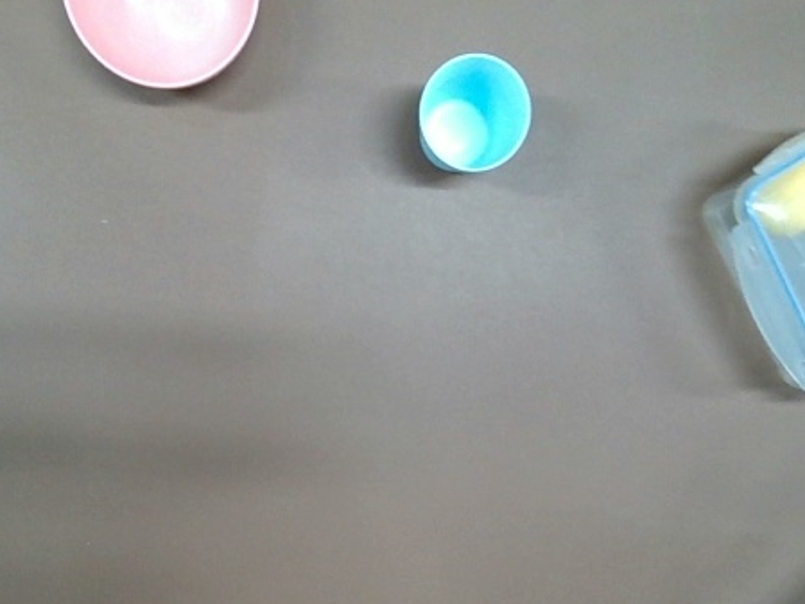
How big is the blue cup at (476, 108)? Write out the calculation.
True size ≈ 8.3 cm
Edges: (476, 54), (476, 171)
Size in pixels = 171 − 54 = 117 px
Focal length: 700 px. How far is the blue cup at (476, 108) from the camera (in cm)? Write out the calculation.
Depth = focal length × true size / size in pixels = 700 × 8.3 / 117 = 49.7 cm
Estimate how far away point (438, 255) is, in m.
0.574
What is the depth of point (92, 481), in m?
0.598
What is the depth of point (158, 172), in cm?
55.2
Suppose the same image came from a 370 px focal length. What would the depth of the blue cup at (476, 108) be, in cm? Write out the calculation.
Depth = focal length × true size / size in pixels = 370 × 8.3 / 117 = 26.2 cm
